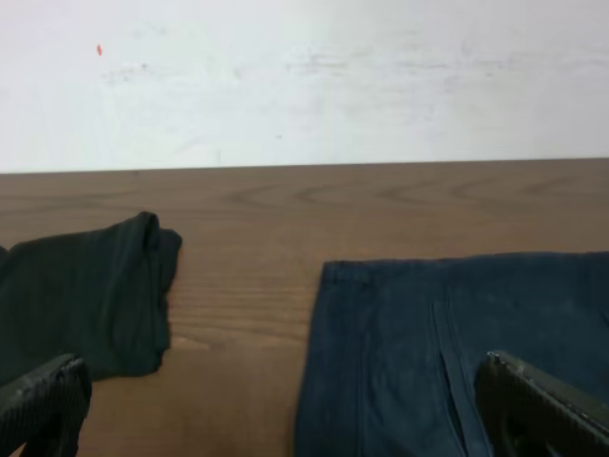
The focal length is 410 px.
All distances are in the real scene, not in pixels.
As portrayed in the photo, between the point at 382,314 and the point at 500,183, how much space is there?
33.3 cm

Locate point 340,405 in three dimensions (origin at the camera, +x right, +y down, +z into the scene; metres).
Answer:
(0.023, 0.116, 0.270)

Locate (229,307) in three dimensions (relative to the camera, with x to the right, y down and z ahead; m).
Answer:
(-0.065, 0.068, 0.352)

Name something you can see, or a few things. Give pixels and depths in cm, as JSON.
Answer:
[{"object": "blue cloth", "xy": [499, 337], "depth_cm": 32.4}, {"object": "white wall", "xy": [282, 76], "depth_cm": 53.8}]

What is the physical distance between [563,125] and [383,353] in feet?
1.62

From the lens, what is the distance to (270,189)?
0.54 m

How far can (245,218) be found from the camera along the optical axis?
478mm

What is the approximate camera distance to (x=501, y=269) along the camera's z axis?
38.9 centimetres

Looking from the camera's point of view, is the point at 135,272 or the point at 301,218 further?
the point at 301,218

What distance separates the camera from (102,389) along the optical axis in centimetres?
27.8

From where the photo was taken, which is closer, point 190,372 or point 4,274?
point 190,372

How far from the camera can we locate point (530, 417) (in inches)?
3.04

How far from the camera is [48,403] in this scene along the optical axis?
7.8 cm

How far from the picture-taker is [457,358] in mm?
304

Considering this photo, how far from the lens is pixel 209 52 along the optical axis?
0.52 m

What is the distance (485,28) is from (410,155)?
7.21 inches

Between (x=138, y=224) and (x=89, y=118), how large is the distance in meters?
0.25

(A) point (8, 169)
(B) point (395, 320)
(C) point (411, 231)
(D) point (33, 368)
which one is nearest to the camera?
(D) point (33, 368)
